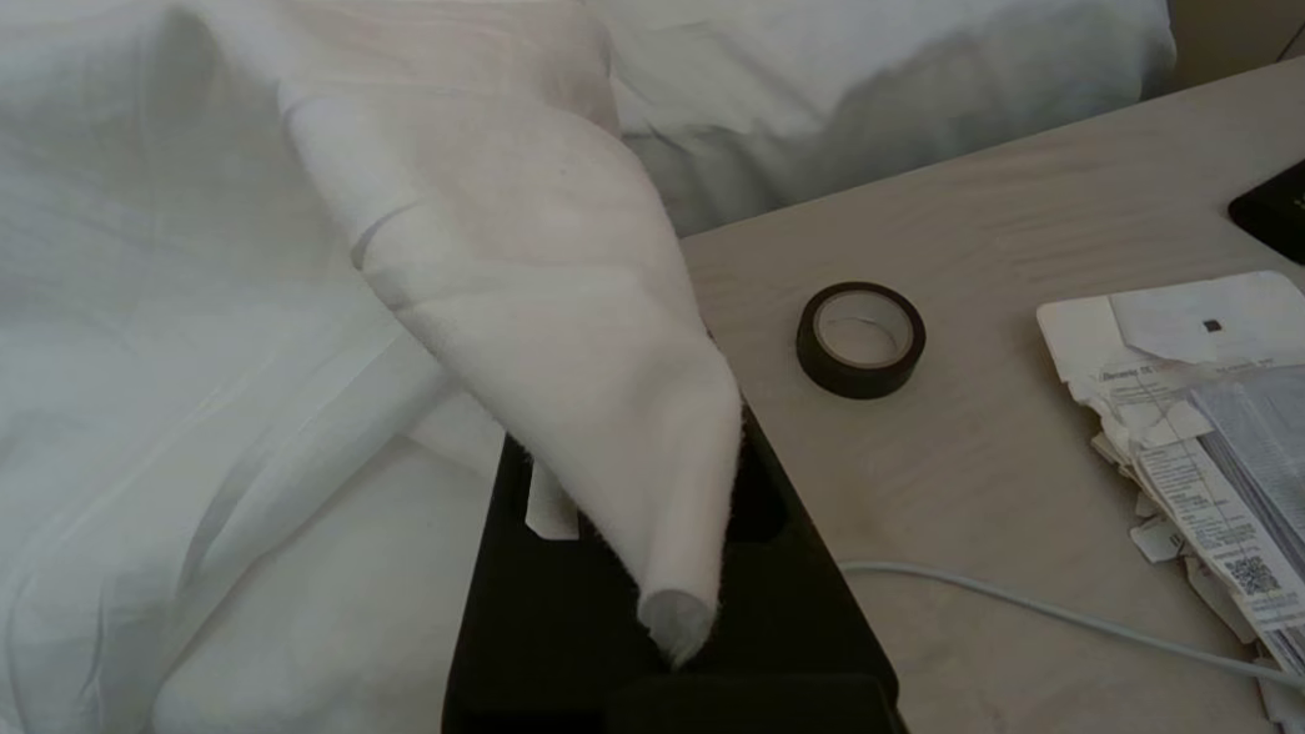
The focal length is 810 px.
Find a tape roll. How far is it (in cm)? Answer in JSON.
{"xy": [859, 337], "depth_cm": 39.0}
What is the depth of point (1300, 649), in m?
0.290
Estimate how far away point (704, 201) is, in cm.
48.0
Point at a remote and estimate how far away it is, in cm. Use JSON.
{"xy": [1291, 212], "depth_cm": 40.6}
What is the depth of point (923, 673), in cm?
30.6
